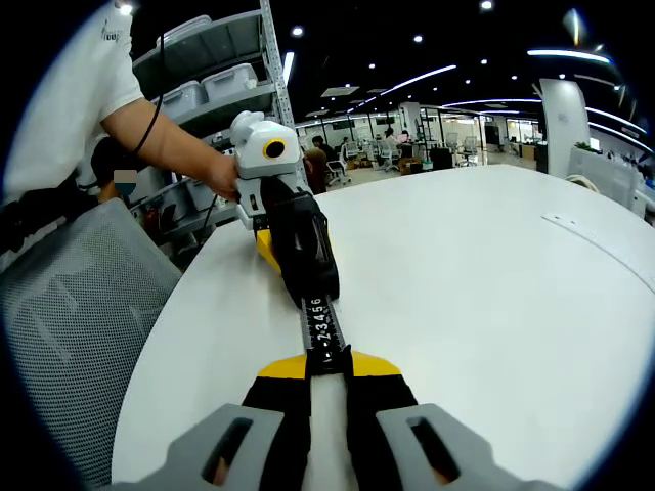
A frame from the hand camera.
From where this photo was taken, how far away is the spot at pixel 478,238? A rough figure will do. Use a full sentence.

Measured from the camera, the spot at pixel 478,238 is 217 millimeters away.

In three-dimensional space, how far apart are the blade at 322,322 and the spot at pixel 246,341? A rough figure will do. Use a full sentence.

Going straight from the blade at 322,322 to the spot at pixel 246,341 covers 69 millimeters.

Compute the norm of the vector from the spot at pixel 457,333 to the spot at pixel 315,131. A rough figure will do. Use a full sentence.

As the crow flies, the spot at pixel 457,333 to the spot at pixel 315,131 is 6485 millimeters.

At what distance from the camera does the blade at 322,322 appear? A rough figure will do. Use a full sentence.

The camera is separated from the blade at 322,322 by 142 millimeters.

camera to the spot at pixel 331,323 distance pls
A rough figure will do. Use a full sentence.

Judging by eye, the spot at pixel 331,323 is 140 millimeters from the camera.

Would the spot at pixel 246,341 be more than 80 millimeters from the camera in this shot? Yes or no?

Yes

